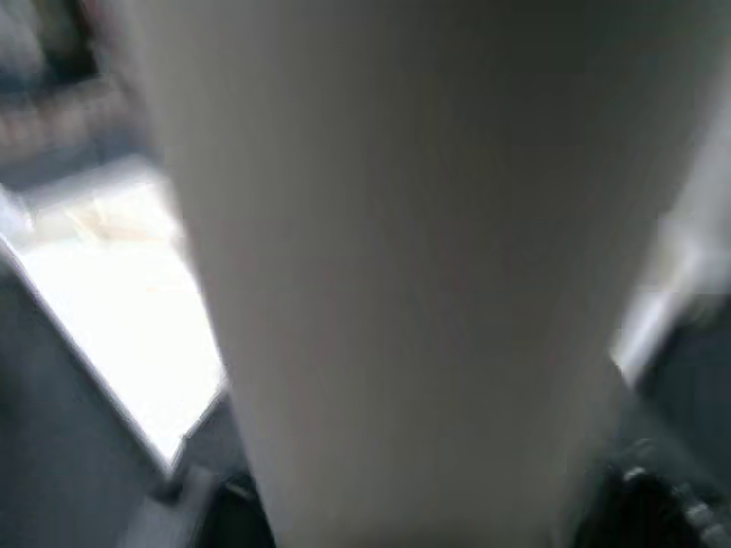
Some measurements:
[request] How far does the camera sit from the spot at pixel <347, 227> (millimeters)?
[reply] About 38 mm
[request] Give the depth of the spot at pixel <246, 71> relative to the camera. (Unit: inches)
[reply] About 1.3 in
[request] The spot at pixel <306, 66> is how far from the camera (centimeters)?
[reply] About 3.3 cm
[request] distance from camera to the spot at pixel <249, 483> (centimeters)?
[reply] About 6.1 cm
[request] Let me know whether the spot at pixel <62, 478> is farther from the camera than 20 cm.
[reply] Yes
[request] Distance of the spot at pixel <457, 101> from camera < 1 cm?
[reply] No
